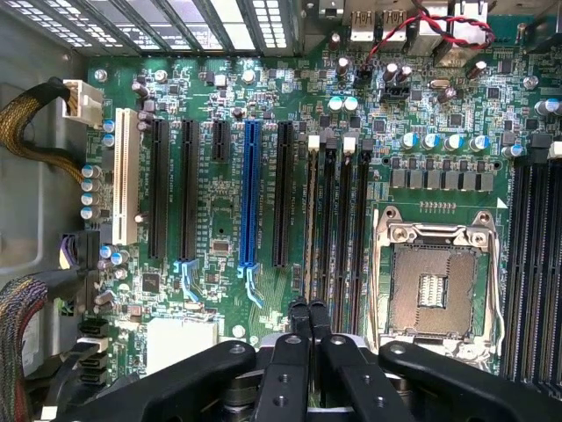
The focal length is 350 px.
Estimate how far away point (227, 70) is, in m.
0.221
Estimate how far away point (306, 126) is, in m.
0.217
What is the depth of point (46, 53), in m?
0.203
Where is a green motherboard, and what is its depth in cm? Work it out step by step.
Location: (410, 267)
Opposite edges: (100, 200), (510, 194)
Size in pixels = √((510 - 100)² + (200 - 194)²) = 410 px
Physical size ≈ 26.1 cm
Depth = focal length · physical size / size in pixels = 350 · 26.1 / 410 = 22.3 cm
